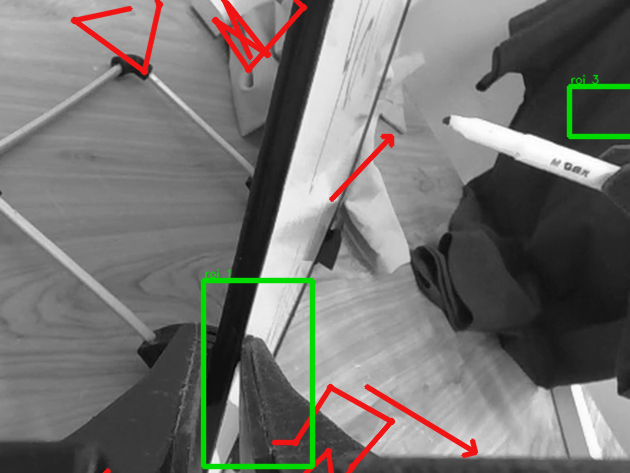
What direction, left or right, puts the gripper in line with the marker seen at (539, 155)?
right
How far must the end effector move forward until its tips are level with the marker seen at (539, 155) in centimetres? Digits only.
9.8
